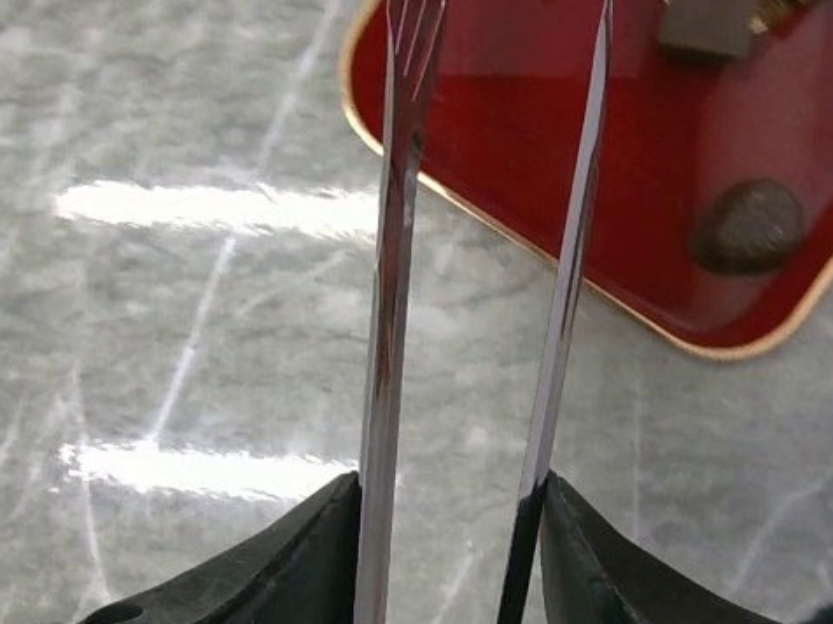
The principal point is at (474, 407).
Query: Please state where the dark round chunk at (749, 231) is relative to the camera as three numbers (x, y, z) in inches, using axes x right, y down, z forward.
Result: (3.4, -2.2, 8.5)
